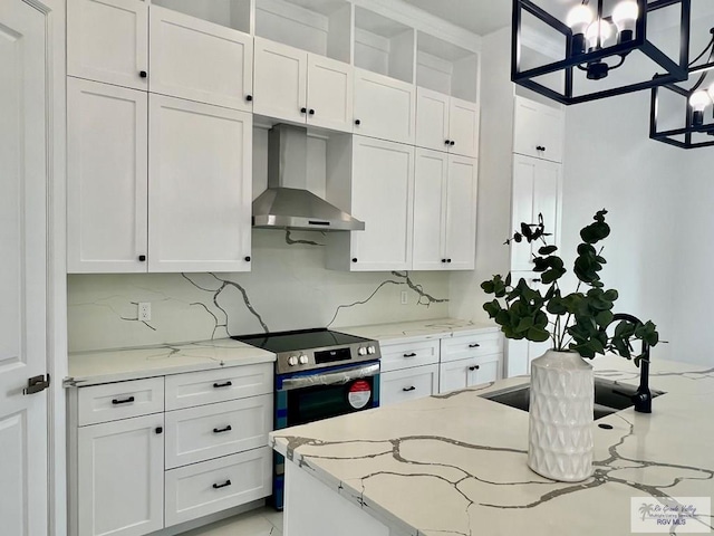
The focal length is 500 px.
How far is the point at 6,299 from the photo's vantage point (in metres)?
1.80

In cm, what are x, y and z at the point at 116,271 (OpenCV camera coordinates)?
(-117, 2, 243)

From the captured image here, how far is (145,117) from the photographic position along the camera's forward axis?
248 cm

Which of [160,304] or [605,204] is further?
[605,204]

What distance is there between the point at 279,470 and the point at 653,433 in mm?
1882

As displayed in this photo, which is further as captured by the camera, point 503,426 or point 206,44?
point 206,44

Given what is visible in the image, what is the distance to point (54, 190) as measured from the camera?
2.04 meters

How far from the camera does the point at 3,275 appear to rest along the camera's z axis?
1787 mm

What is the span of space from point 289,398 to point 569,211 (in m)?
3.18

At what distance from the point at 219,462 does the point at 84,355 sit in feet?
2.87

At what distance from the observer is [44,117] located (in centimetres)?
198

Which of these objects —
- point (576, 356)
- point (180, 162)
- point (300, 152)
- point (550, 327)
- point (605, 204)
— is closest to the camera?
point (576, 356)

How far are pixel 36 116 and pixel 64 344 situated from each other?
3.03 ft

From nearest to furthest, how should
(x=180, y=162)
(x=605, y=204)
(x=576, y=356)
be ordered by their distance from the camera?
(x=576, y=356) → (x=180, y=162) → (x=605, y=204)

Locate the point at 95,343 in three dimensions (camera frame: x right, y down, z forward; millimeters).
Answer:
(-1398, 402, 2672)

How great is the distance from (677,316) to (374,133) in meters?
4.28

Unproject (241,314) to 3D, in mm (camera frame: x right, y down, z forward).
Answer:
(-737, 295, 3191)

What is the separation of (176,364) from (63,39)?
1507 millimetres

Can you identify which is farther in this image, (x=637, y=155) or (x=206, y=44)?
(x=637, y=155)

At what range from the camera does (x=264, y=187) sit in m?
3.24

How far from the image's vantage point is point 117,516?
7.41 feet

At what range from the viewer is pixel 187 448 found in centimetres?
244

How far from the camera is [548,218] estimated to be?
4.15 metres
